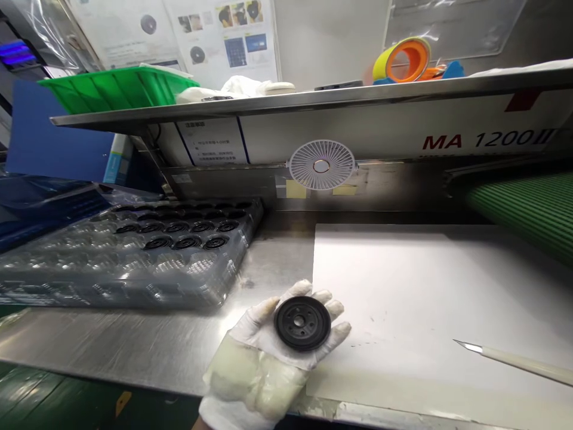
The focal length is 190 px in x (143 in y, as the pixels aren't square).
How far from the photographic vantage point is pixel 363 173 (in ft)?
1.820

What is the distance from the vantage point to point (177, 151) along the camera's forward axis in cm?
66.7

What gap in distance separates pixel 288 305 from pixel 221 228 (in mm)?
345

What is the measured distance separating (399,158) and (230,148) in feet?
1.830

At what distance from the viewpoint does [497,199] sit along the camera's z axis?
0.315 m

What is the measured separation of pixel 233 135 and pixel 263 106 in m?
0.332

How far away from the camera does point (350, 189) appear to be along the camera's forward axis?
59.5cm

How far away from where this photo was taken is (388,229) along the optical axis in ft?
1.780

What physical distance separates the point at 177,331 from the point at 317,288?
254 mm

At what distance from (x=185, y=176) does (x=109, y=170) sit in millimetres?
195

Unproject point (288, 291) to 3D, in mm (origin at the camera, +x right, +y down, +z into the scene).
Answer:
(3, 131, 244)

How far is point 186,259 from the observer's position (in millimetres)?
407

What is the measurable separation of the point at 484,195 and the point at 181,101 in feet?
2.041

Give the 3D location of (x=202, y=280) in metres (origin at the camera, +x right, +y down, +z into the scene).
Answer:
(-0.146, 0.150, 0.330)

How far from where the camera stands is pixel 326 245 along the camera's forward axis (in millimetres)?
494

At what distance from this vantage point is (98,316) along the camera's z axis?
36.4 centimetres

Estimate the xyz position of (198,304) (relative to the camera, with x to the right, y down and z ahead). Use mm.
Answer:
(-159, 214, 344)

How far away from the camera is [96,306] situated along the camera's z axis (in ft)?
1.264
